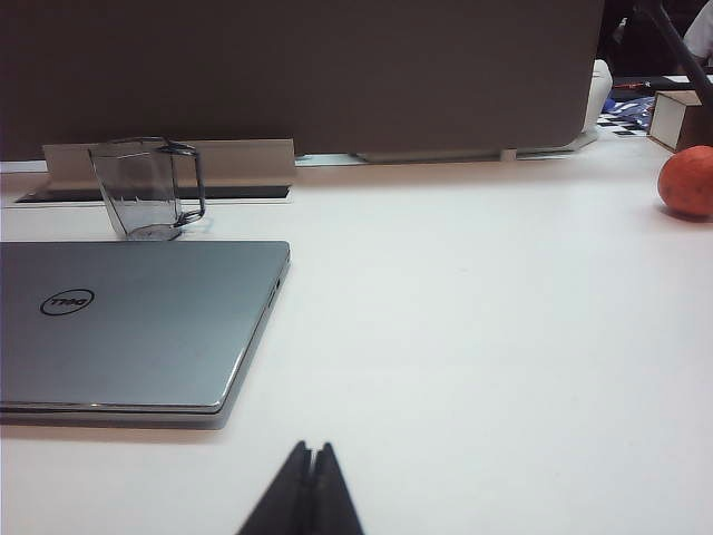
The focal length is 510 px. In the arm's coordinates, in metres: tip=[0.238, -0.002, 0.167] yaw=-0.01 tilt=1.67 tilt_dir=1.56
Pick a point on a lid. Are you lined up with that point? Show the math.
Lid: at (134, 323)
Going straight down, the gripper lands: below the picture
Offset right in the picture ≈ -0.173 m
Offset up in the picture ≈ 0.254 m
Picture right, in the arm's axes = (cos(yaw), sin(yaw)) = (cos(-0.01), sin(-0.01)) = (1.000, -0.010)
Picture up, in the arm's axes = (-sin(yaw), cos(yaw)) = (0.010, 1.000)
Move = offset right × picture right + offset up × picture up = -0.173 × (1.000, -0.010) + 0.254 × (0.010, 1.000) = (-0.170, 0.256) m
Target = tip + move = (0.238, -0.002) + (-0.170, 0.256) = (0.068, 0.254) m
Length of the move = √((-0.170)² + 0.256²) = 0.307 m
Lined up (within 0.02 m)? 0.307 ≥ 0.02, so no
